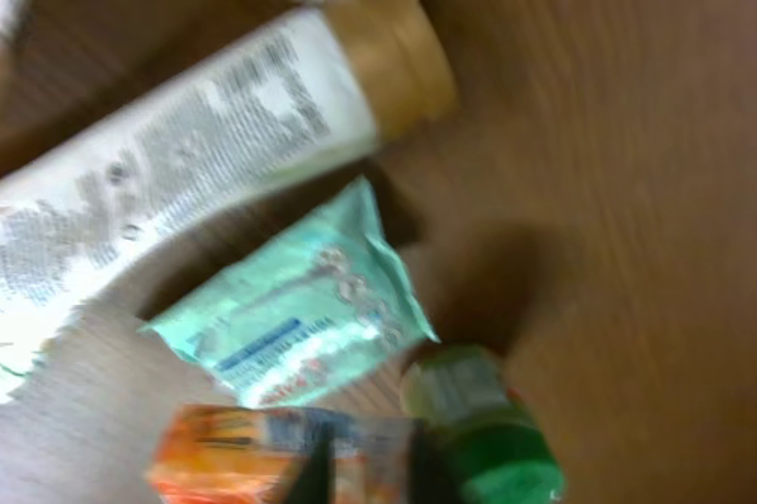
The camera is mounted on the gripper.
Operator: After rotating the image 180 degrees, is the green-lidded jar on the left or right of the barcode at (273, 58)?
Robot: left
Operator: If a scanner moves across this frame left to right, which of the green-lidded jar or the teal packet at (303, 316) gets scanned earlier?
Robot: the teal packet
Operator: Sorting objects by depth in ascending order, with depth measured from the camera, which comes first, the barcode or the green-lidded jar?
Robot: the barcode
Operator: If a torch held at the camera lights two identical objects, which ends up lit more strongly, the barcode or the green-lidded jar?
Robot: the barcode
